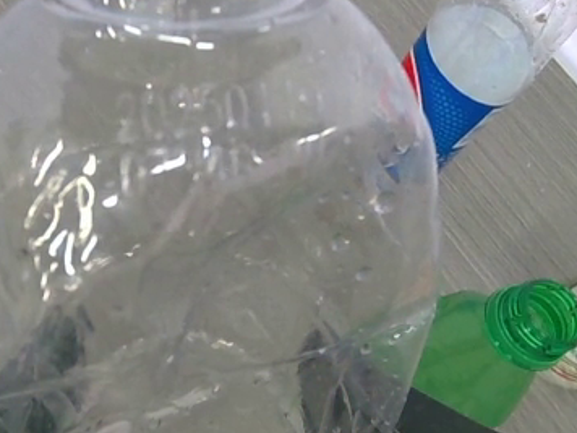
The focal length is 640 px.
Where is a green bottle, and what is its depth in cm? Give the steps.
Pixel: (488, 342)
Edges: (449, 295), (532, 377)
Span in pixels = sqrt((532 - 449)^2 + (377 - 295)^2) = 117 px
Real span: about 4.5 cm
Depth = focal length * real span / span in pixels = 640 * 4.5 / 117 = 24.6 cm
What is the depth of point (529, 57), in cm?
25.3
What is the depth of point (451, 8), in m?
0.27
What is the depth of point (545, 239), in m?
0.44
